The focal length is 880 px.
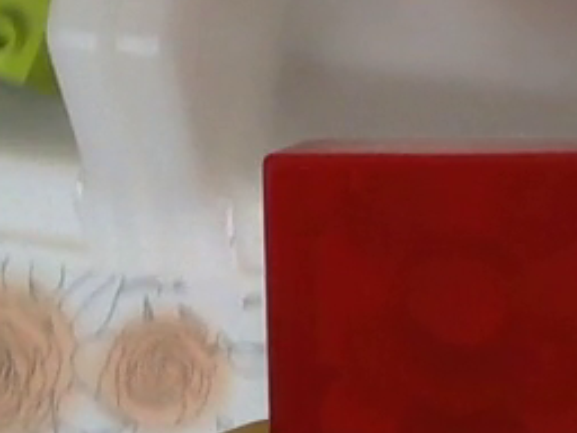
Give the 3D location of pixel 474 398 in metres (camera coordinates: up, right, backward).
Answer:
(-0.014, 0.014, -0.067)

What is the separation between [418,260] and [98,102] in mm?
101

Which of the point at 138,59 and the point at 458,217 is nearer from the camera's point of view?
the point at 458,217

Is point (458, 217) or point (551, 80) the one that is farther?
point (551, 80)

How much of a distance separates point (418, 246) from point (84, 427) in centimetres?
17.8

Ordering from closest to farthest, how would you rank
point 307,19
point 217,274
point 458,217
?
point 458,217
point 217,274
point 307,19

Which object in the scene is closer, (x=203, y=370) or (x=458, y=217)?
(x=458, y=217)

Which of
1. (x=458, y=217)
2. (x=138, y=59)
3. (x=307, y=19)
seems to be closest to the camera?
(x=458, y=217)

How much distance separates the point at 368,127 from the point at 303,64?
0.88 inches

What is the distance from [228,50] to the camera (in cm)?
17.3

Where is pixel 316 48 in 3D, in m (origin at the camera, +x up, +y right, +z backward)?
(0.041, 0.007, -0.215)

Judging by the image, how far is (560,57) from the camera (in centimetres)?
20.3

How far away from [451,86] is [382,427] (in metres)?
0.15

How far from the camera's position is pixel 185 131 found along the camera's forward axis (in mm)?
157

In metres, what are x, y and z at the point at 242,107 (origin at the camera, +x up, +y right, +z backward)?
(0.023, -0.009, -0.188)

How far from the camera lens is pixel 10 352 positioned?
0.23 m

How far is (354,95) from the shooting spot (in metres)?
0.21

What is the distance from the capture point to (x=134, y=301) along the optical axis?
226 mm

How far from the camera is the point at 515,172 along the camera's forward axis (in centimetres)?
6.3

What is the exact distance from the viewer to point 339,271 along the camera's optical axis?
0.219 ft

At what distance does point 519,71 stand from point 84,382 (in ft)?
0.42

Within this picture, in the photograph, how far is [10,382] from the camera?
0.760ft

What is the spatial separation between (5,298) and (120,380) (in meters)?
0.04
